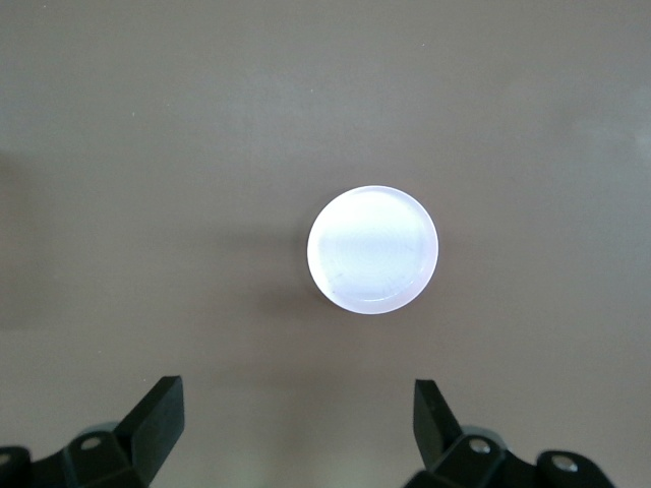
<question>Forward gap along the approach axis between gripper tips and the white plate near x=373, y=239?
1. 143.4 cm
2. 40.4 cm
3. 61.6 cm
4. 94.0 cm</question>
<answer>2</answer>
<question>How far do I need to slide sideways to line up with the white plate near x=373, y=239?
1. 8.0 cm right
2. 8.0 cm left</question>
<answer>1</answer>
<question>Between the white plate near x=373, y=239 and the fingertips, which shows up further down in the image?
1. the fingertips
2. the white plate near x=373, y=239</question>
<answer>1</answer>
